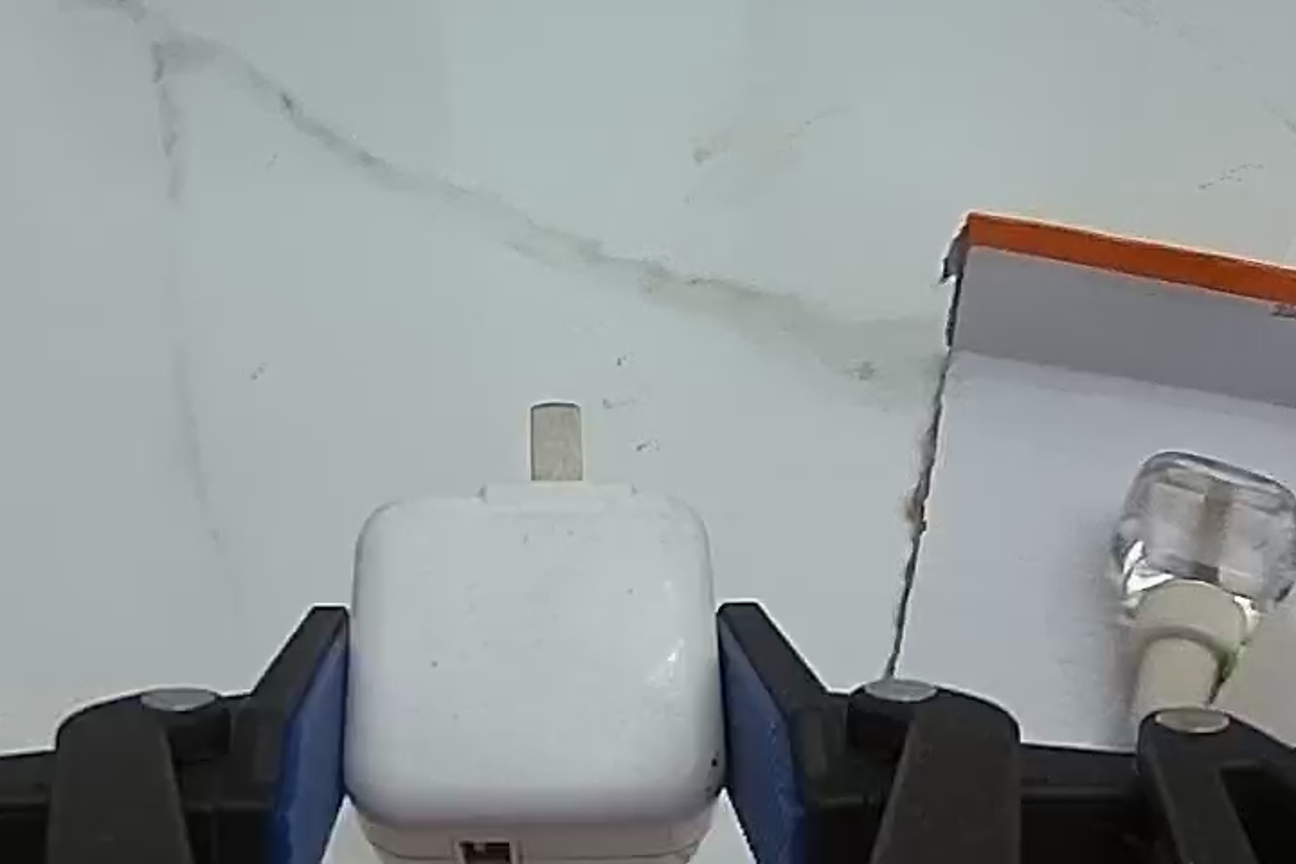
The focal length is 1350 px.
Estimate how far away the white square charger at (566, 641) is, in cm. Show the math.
True span: about 3.6 cm
Edge pixels: (348, 641), (719, 641)
Apparent span = 719 - 348 = 371 px
Depth = focal length * true span / apparent span = 1350 * 3.6 / 371 = 13.1 cm
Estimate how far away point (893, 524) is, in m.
0.335
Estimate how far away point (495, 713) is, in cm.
12.0
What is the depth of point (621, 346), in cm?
39.0
